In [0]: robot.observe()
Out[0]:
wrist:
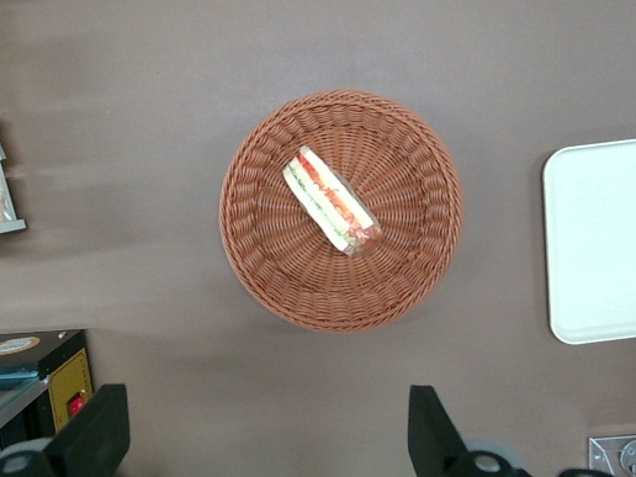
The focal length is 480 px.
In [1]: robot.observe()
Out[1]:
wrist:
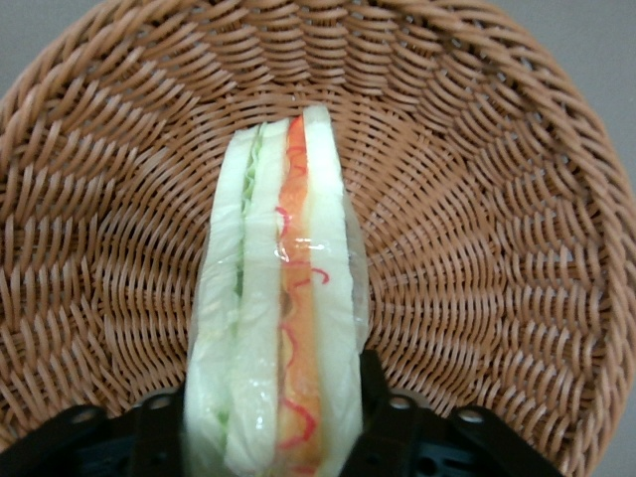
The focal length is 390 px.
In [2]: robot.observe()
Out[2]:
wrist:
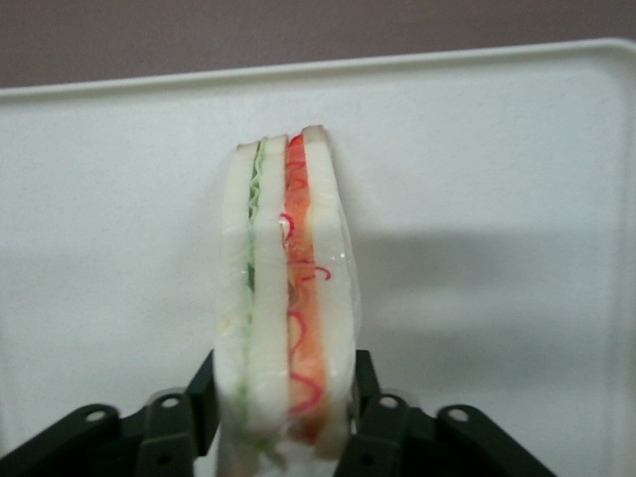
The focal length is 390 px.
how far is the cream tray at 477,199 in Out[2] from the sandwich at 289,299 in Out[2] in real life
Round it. 12 cm
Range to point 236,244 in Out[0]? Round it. 59 cm
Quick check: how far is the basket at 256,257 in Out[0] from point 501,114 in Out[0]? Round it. 36 cm
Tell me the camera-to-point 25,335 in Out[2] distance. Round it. 22 cm
